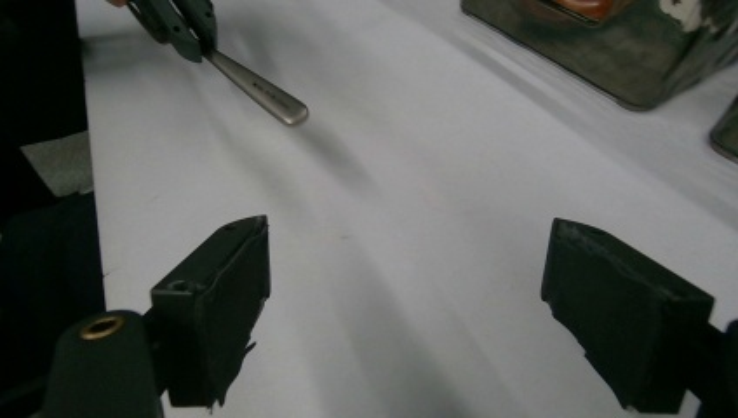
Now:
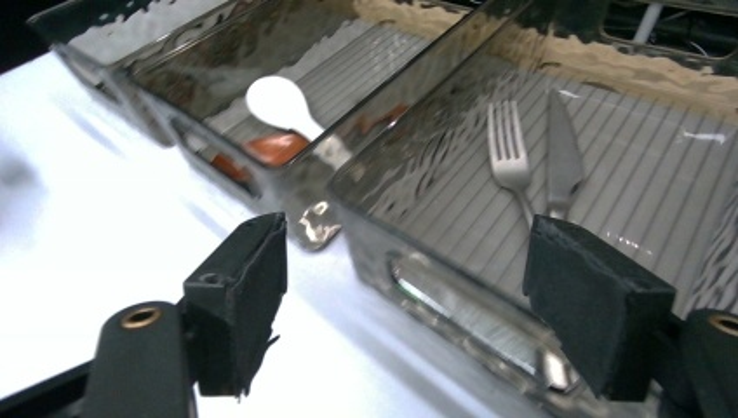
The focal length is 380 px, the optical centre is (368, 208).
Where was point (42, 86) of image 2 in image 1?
out of view
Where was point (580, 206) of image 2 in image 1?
out of view
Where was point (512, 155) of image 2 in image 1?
out of view
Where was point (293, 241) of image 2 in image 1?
[609, 94]
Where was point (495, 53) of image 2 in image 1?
out of view
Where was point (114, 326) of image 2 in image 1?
on the gripper
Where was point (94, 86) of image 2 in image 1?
out of view
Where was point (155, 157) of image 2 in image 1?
[418, 0]
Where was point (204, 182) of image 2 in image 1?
[479, 27]
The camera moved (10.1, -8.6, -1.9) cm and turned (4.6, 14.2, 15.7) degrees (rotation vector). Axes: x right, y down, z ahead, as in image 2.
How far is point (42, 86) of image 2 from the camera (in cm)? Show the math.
Same point in image 1: out of view, so can't triangulate
Depth ≈ 41.2 cm
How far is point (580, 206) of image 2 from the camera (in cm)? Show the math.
Same point in image 1: out of view, so can't triangulate
Depth ≈ 23.0 cm
